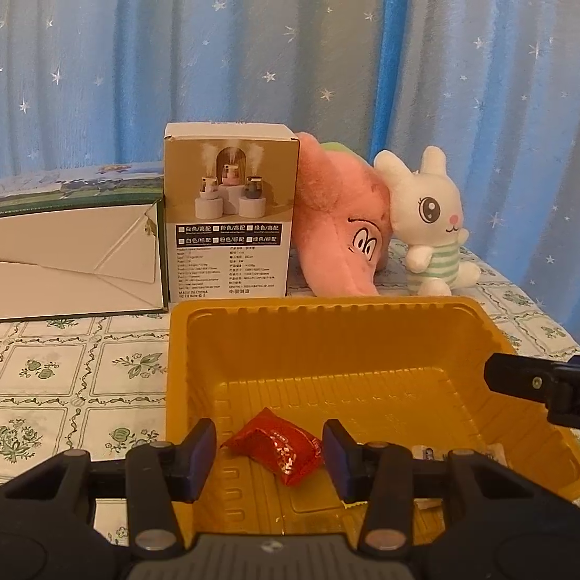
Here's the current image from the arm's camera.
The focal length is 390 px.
1. Against the red-wrapped snack, is the yellow plastic tray at pixel 396,368 positioned right or left in this shot?
Options: left | right
right
2. For reaching the tall product box at pixel 229,176, does the yellow plastic tray at pixel 396,368 go up or down in the picture?
Options: down | up
up
3. Left or right: which way does the tall product box at pixel 229,176 travel to reach the yellow plastic tray at pixel 396,368 in this shot?
Options: left | right
right
4. Relative to the red-wrapped snack, is the pink plush closer to or farther from the camera?
Options: farther | closer
farther
5. On screen, relative to the pink plush, is the yellow plastic tray at pixel 396,368 up or down?
Options: down | up
down
6. Image question: is the pink plush up or down from the red-wrapped snack?
Options: up | down
up
7. To bring the pink plush to the tall product box at pixel 229,176, is the motion to the right or to the left in the image?
Options: right | left
left
